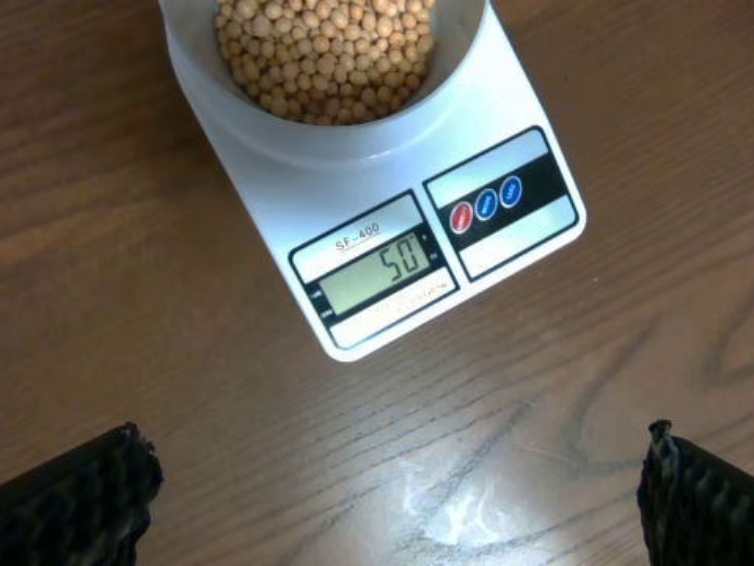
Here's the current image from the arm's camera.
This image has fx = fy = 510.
How far apart are the jaw tips and the scale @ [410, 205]? Don't use digits.
=> seventeen centimetres
